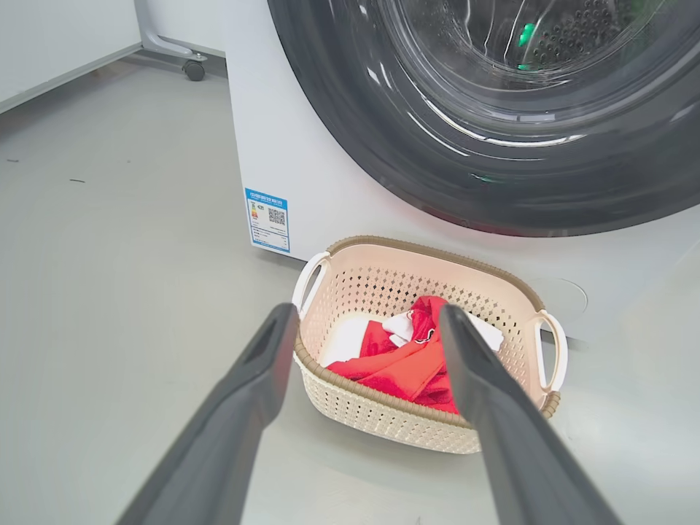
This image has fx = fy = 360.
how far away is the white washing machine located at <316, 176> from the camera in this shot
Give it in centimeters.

Looks like 47.2 centimeters.

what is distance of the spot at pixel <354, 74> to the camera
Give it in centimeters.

Depth: 35.9 centimeters.

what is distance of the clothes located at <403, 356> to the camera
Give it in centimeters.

That's 38.6 centimeters.

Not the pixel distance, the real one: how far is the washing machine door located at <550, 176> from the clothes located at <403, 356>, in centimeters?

23.9 centimeters

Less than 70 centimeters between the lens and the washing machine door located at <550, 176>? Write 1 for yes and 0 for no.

1

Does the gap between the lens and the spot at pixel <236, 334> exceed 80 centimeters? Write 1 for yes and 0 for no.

0

